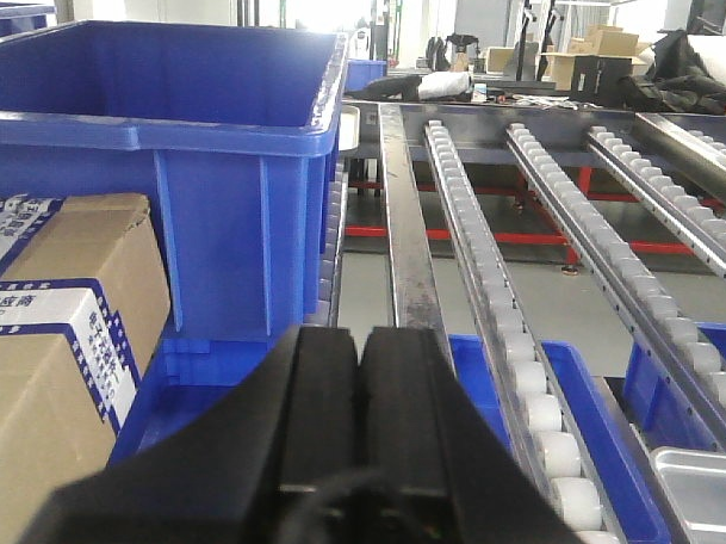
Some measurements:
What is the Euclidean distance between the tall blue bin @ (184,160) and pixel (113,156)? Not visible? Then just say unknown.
about 4.5 cm
